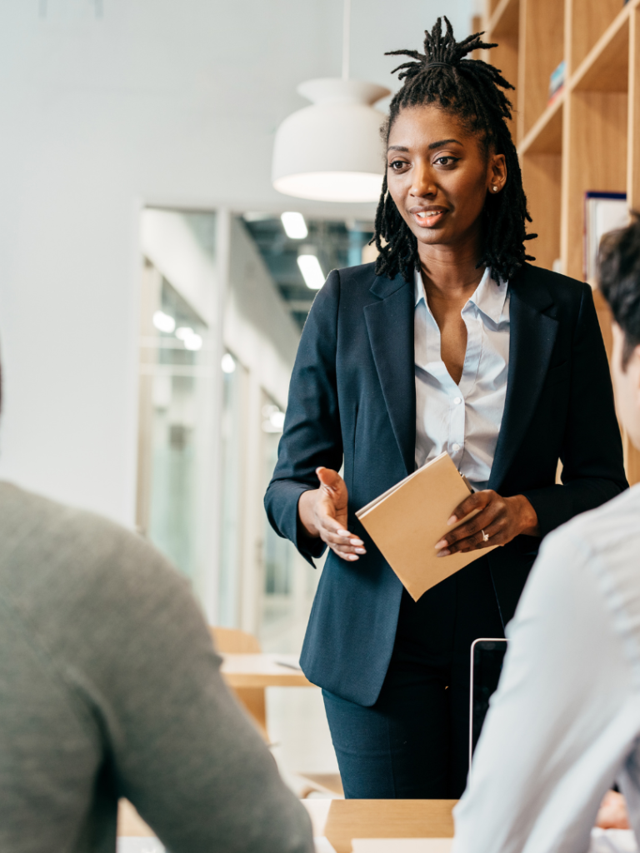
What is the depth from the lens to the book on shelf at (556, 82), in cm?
323.6
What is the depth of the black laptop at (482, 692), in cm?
120.0
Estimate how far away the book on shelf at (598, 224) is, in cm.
290.8
